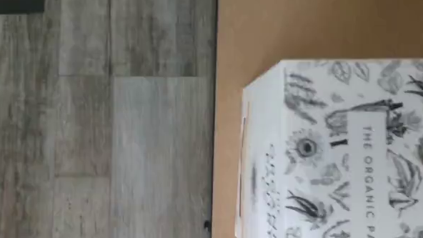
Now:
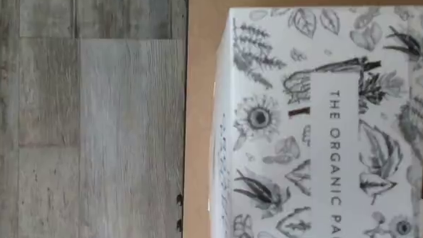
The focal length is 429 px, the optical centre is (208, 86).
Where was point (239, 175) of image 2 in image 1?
[290, 194]
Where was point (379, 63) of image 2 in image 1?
[401, 104]
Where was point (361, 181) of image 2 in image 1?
[390, 198]
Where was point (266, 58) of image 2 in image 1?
[311, 99]
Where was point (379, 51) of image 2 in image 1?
[401, 94]
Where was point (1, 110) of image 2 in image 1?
[39, 142]
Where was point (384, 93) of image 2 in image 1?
[406, 128]
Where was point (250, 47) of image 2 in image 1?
[298, 91]
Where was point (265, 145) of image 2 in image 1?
[312, 170]
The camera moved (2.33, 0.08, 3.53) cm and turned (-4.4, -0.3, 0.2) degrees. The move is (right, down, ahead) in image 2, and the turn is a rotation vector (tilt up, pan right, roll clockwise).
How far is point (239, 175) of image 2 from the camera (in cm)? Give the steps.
In image 1: (290, 194)
Lens distortion: small
With the camera's turn undone = (290, 194) rotated by (4.4, 0.3, -0.2) degrees = (291, 159)
Disparity in x = 291 - 239 = 52 px
Pixels from centre = 291 - 208 = 83 px
Depth = (focal length * move right - pixels from centre * move ahead) / disparity = (429 * 2.33 - 83 * 3.53) / 52 = (999.57 - 292.99) / 52 = 706.58 / 52 = 13.6 cm
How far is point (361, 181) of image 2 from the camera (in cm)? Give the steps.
In image 1: (390, 198)
Lens distortion: small
With the camera's turn undone = (390, 198) rotated by (4.4, 0.3, -0.2) degrees = (390, 163)
Disparity in x = 390 - 361 = 29 px
Pixels from centre = 390 - 208 = 182 px
Depth = (focal length * move right - pixels from centre * move ahead) / disparity = (429 * 2.33 - 182 * 3.53) / 29 = (999.57 - 642.46) / 29 = 357.11 / 29 = 12.3 cm
